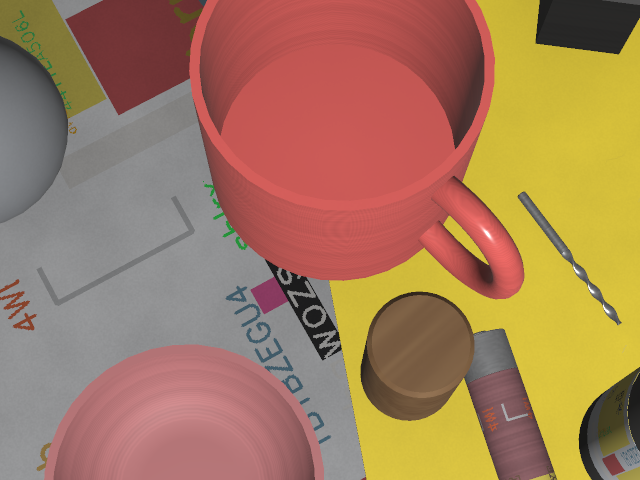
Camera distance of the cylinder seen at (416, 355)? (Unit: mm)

405mm

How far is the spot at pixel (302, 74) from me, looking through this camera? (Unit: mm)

485mm

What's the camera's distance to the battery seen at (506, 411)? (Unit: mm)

439mm

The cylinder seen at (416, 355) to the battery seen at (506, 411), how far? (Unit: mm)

52mm

